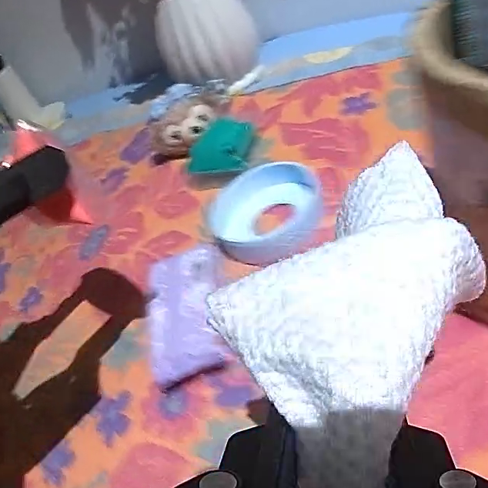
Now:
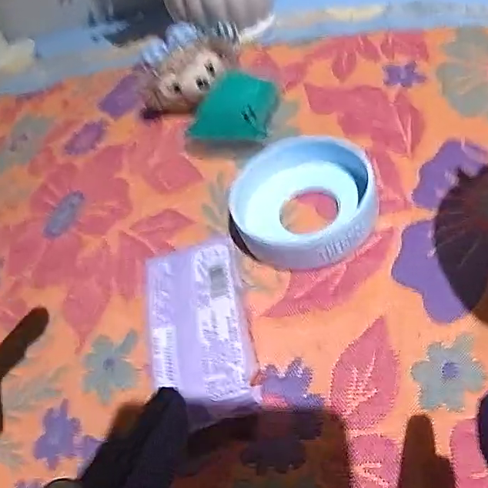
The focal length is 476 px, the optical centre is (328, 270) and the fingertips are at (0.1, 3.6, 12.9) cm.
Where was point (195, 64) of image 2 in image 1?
[190, 115]
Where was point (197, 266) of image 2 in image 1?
[185, 264]
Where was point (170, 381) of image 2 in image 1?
[164, 345]
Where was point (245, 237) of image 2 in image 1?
[224, 243]
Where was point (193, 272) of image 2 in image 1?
[182, 269]
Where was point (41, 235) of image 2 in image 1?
[77, 259]
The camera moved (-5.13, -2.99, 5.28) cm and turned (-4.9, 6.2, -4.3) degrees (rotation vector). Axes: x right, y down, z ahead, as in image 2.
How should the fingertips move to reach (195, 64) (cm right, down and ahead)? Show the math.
Match in image 1: (190, 115)
Lens distortion: large, but it has little effect on this depth
With the camera's turn undone = (190, 115) rotated by (4.9, -6.2, 4.3) degrees = (141, 49)
Disparity in x = 141 - 195 = -54 px
Pixels from centre = 141 - 328 = -187 px
Depth = (focal length · move right - pixels from centre · move ahead) / disparity = (476 · (-5.13) - (-187) · 5.28) / (-54) = (-2441.88 - (-987.36)) / (-54) = -1454.52 / (-54) = 26.9 cm
Right of the camera ≈ -8.3 cm
Down from the camera ≈ -12.9 cm
Offset = (right, down, depth) - fingertips = (-8.3, -12.9, 26.9) - (0.1, 3.6, 12.9) = (-8.4, -16.5, 14.0) cm
Would the fingertips close on that exact spot? no
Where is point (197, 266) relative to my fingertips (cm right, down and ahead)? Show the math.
Match in image 1: (185, 264)
Lens distortion: small
With the camera's turn undone = (185, 264) rotated by (4.9, -6.2, 4.3) degrees = (128, 209)
Disparity in x = 128 - 197 = -69 px
Pixels from centre = 128 - 328 = -200 px
Depth = (focal length · move right - pixels from centre · move ahead) / disparity = (476 · (-5.13) - (-200) · 5.28) / (-69) = (-2441.88 - (-1056)) / (-69) = -1385.88 / (-69) = 20.1 cm
Right of the camera ≈ -5.7 cm
Down from the camera ≈ -0.2 cm
Offset = (right, down, depth) - fingertips = (-5.7, -0.2, 20.1) - (0.1, 3.6, 12.9) = (-5.8, -3.8, 7.2) cm
Would the fingertips close on that exact spot? no
